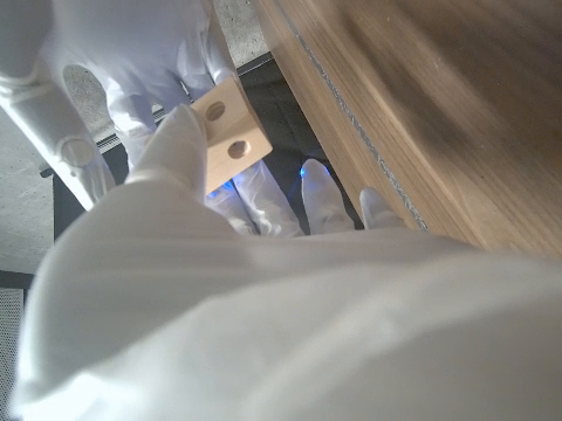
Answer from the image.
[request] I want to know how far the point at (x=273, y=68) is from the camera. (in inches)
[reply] 31.6in or so.
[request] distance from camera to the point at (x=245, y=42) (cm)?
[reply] 83.8cm or so.
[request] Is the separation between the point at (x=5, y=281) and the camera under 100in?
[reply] yes
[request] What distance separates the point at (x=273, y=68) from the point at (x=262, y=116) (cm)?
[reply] Straight line: 16.5cm.
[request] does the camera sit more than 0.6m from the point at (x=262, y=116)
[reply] yes
